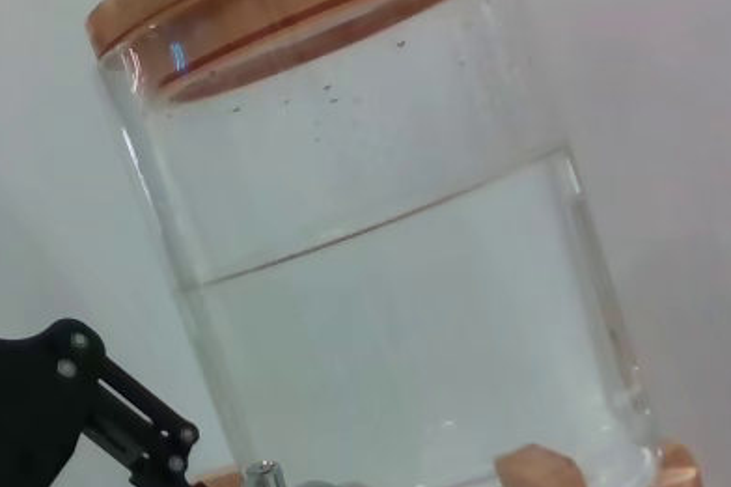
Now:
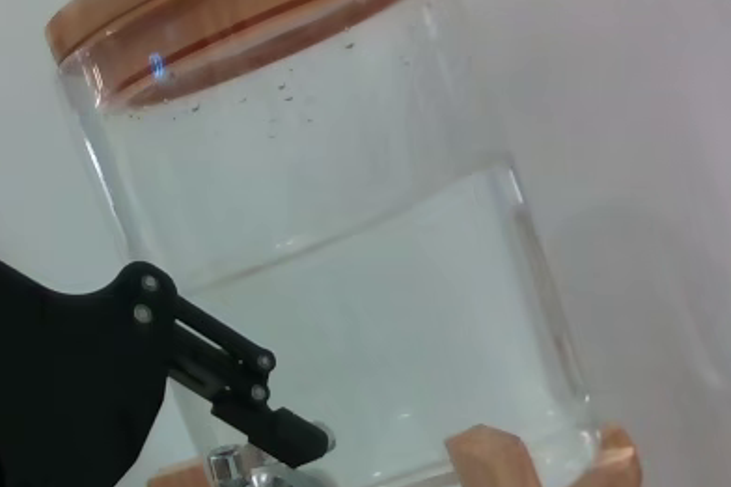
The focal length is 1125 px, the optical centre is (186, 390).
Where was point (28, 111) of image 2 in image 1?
[65, 103]
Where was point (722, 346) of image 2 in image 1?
out of view
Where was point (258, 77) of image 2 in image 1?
[304, 74]
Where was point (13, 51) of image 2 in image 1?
[51, 42]
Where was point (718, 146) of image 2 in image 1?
out of view
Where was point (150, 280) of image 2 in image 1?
moved
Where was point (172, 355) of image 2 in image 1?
moved
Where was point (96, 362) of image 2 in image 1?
moved
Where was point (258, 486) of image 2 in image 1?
out of view
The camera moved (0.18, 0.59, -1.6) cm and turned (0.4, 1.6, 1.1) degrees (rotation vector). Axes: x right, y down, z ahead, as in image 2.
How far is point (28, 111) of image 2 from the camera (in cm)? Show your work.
Match in image 1: (65, 103)
Lens distortion: small
Without the rotation = (65, 103) rotated by (-0.4, -1.6, -1.1) degrees = (28, 113)
Shift in y = 113 - 111 = 2 px, too small to triangulate
Depth ≈ 89.6 cm
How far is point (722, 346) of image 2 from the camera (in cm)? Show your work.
Match in image 1: out of view, so can't triangulate
Depth ≈ 51.5 cm
